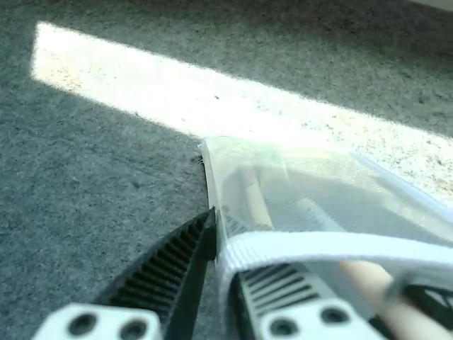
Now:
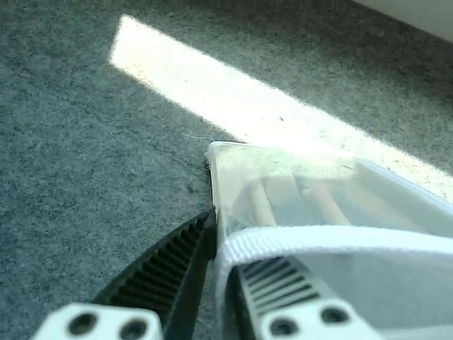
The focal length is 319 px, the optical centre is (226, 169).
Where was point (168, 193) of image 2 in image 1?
[114, 192]
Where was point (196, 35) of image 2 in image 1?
[117, 28]
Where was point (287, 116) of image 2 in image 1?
[222, 93]
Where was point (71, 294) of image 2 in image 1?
[32, 312]
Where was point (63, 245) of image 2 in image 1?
[15, 266]
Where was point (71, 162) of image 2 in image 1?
[8, 182]
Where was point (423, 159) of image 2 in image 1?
[359, 110]
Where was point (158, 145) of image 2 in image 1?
[96, 147]
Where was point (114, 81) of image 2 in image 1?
[39, 91]
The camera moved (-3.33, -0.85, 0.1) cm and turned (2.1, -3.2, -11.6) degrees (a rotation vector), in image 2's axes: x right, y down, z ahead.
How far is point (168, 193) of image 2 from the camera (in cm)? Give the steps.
In image 1: (114, 192)
Lens distortion: small
Without the rotation = (114, 192) rotated by (-2.1, 3.2, 11.6) degrees = (130, 182)
Parallax in x = 130 - 168 = -38 px
Pixels from centre = 130 - 226 = -96 px
Depth = (focal length · move right - pixels from centre · move ahead) / parallax = (319 · (-3.33) - (-96) · 0.1) / (-38) = (-1062.27 - (-9.6)) / (-38) = -1052.67 / (-38) = 27.7 cm
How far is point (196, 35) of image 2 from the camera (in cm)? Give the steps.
In image 1: (117, 28)
Lens distortion: small
Without the rotation = (117, 28) rotated by (-2.1, 3.2, 11.6) degrees = (166, 27)
Parallax in x = 166 - 196 = -30 px
Pixels from centre = 166 - 226 = -60 px
Depth = (focal length · move right - pixels from centre · move ahead) / parallax = (319 · (-3.33) - (-60) · 0.1) / (-30) = (-1062.27 - (-6)) / (-30) = -1056.27 / (-30) = 35.2 cm
